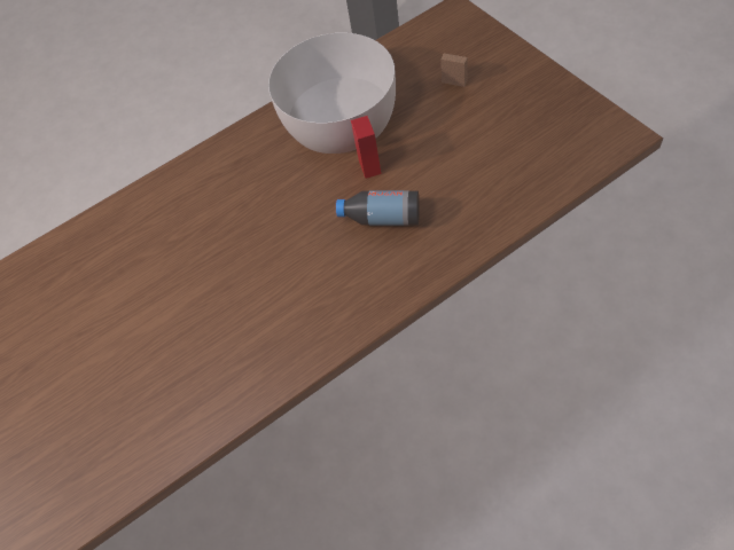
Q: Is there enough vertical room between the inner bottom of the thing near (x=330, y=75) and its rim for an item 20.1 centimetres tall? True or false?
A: false
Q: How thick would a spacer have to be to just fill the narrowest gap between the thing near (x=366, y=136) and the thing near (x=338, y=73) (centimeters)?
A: 1.0 centimetres
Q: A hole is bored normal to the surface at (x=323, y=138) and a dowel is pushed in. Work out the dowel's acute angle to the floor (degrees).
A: 6°
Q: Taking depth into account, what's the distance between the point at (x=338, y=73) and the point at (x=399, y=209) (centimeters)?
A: 40.0 centimetres
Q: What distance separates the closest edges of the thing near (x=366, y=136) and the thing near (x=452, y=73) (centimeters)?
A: 22.0 centimetres
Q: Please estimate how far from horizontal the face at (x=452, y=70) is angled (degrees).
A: 90°
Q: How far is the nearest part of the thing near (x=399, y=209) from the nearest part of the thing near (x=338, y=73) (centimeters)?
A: 11.7 centimetres
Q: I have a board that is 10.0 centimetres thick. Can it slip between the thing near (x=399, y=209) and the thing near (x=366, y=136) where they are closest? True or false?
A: false
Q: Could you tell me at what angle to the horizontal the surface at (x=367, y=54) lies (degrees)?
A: 85°
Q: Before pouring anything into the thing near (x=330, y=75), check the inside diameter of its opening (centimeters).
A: 23.1 centimetres
